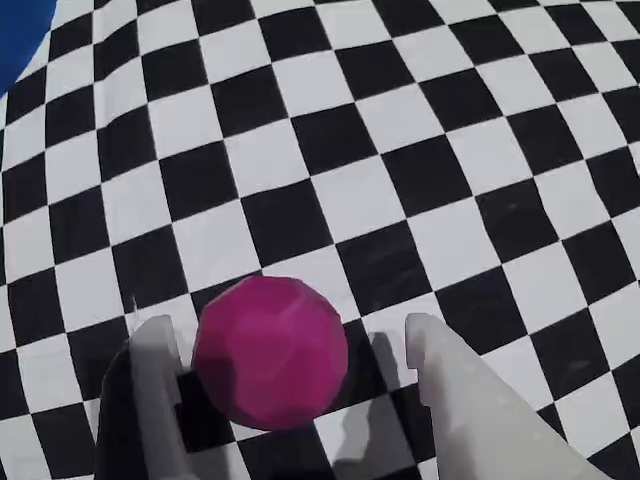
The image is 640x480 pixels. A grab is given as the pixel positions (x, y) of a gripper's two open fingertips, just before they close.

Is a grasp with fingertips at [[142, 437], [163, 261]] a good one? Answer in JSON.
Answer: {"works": false, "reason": "misses"}

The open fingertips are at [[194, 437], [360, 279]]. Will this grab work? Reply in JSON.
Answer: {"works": true}

